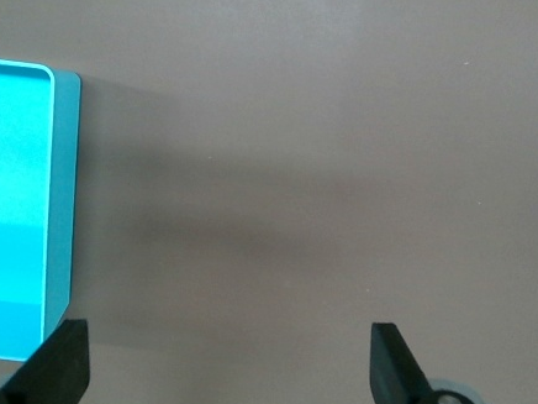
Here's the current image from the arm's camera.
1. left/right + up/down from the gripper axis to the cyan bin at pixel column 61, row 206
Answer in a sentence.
To line the gripper up with the cyan bin at pixel column 61, row 206 in its own frame, it should move 8.6 inches left and 1.3 inches down.
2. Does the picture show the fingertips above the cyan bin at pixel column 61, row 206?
No.
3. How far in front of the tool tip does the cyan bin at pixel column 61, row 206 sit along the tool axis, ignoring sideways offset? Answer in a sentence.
Along the tool axis, the cyan bin at pixel column 61, row 206 sits beyond the tool tip by 14.7 inches.
